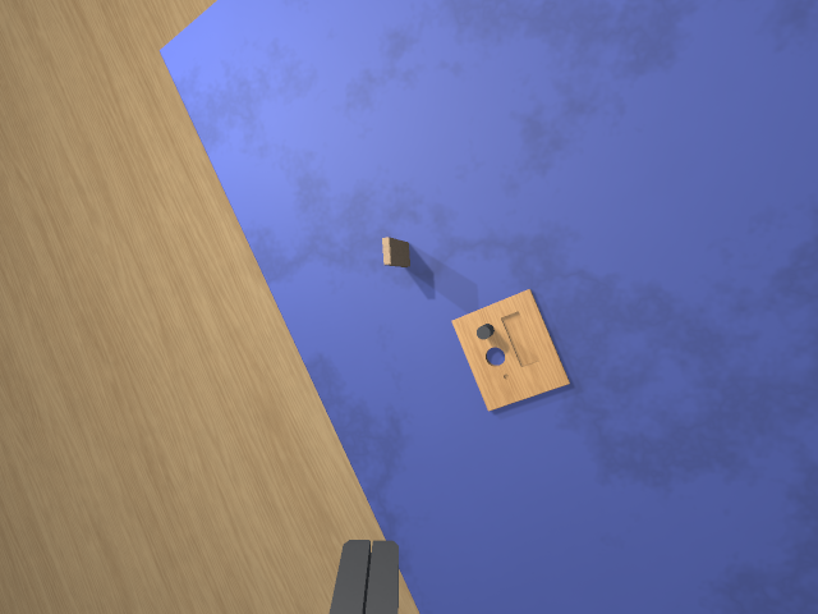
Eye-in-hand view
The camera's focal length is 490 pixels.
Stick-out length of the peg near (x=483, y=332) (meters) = 0.027
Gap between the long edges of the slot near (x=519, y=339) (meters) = 0.018
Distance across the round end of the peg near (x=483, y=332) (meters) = 0.013
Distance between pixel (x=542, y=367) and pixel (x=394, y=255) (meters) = 0.177
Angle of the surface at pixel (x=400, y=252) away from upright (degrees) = 0
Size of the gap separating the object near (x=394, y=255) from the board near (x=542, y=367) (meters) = 0.071
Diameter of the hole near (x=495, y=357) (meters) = 0.019
